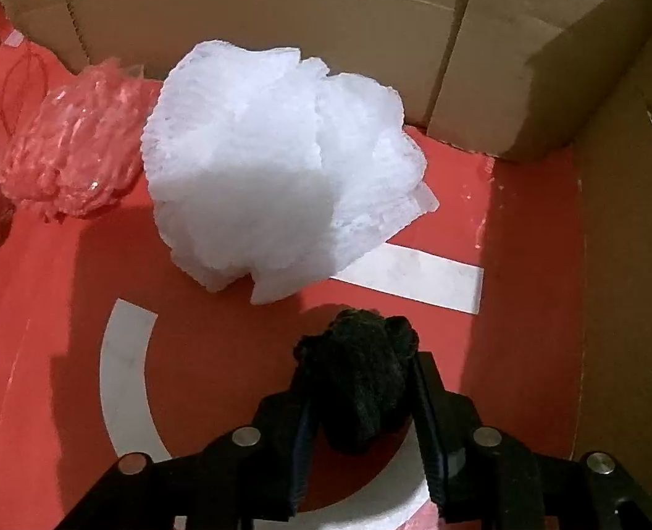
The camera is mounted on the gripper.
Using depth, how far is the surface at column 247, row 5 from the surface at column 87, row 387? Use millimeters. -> About 166 mm apart.
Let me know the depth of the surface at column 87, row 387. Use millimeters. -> Around 119 mm.
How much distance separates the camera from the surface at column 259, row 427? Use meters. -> Somewhere near 0.082 m.
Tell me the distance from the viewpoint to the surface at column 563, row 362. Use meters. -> Roughly 0.107 m.
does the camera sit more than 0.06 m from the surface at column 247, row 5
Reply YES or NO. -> YES
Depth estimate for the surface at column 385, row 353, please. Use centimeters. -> I'd say 10.1 cm.
